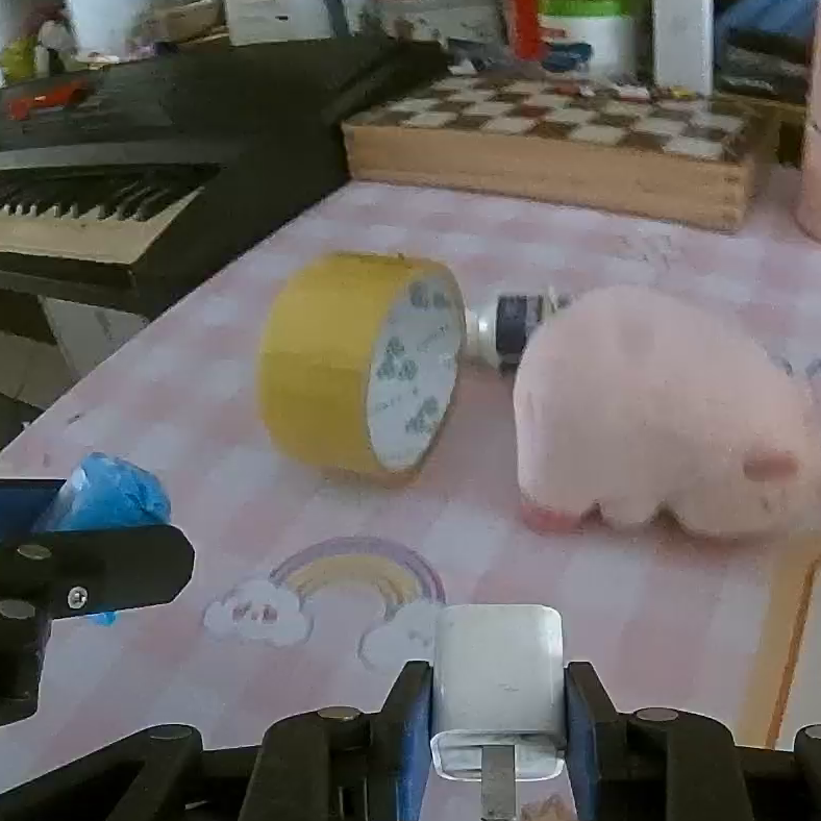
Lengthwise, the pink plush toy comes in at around 4 inches.
